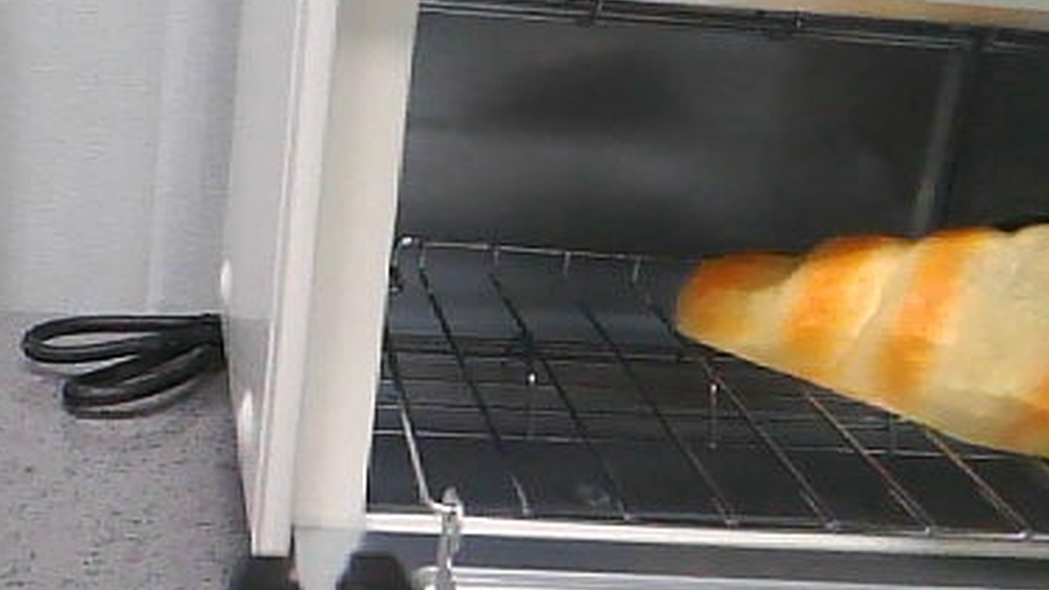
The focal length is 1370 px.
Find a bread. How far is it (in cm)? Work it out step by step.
Position in the image: (1014, 339)
Opposite edges: (940, 428), (971, 230)
Apparent size = √((971 − 940)² + (428 − 230)²) = 200 px
Real size ≈ 5.3 cm
Depth = focal length × real size / apparent size = 1370 × 5.3 / 200 = 36.3 cm
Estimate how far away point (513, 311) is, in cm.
53.3
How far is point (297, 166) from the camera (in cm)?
32.2
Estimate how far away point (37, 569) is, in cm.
42.3
